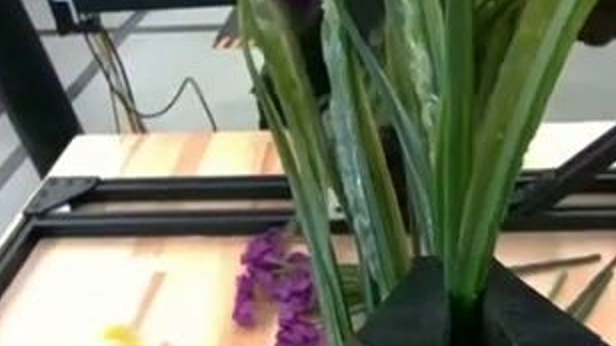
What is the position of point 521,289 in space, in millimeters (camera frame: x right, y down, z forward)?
(30, 16, 88)

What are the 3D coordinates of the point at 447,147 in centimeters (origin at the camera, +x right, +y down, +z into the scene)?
(2.2, -0.4, 9.8)

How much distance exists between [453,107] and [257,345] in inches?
19.43

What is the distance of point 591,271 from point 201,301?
356 millimetres

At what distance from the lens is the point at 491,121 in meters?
0.093

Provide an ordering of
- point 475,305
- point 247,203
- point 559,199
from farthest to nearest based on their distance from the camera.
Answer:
point 247,203
point 559,199
point 475,305

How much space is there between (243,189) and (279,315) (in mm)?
176

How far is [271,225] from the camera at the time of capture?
0.658m

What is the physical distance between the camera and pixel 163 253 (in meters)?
0.670

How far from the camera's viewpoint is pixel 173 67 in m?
2.720

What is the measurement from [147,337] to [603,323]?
1.287 feet

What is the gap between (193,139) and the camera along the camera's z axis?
80.6cm

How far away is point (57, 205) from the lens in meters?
0.726

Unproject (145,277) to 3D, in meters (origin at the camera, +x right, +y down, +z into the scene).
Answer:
(-0.153, 0.100, 0.647)

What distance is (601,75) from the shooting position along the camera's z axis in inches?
90.81

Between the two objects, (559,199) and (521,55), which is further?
(559,199)

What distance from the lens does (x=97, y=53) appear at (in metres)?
1.112

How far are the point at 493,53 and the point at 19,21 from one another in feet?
5.016

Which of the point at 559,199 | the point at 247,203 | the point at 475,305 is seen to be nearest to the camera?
the point at 475,305

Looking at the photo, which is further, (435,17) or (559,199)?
(559,199)

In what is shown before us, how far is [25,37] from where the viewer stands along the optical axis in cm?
147.9

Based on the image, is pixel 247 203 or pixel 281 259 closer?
pixel 281 259
